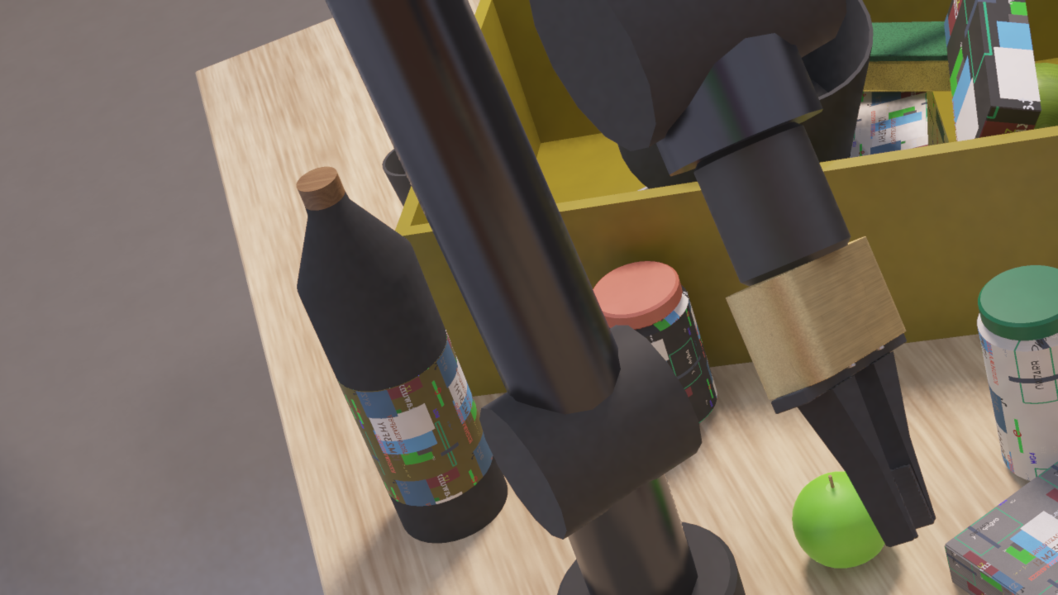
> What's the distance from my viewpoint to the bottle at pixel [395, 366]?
Depth: 1.30 m.
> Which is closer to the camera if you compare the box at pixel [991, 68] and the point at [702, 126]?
The point at [702, 126], it seems.
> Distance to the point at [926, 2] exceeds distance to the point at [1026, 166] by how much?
0.36 m farther.
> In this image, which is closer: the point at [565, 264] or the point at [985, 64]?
Looks like the point at [565, 264].
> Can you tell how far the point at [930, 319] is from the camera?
Roughly 1.41 m from the viewpoint.
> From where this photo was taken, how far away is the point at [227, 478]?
About 2.58 m.
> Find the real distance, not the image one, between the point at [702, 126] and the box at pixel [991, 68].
Best guess: 0.62 m.
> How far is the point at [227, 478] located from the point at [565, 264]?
Roughly 1.57 m in a straight line.
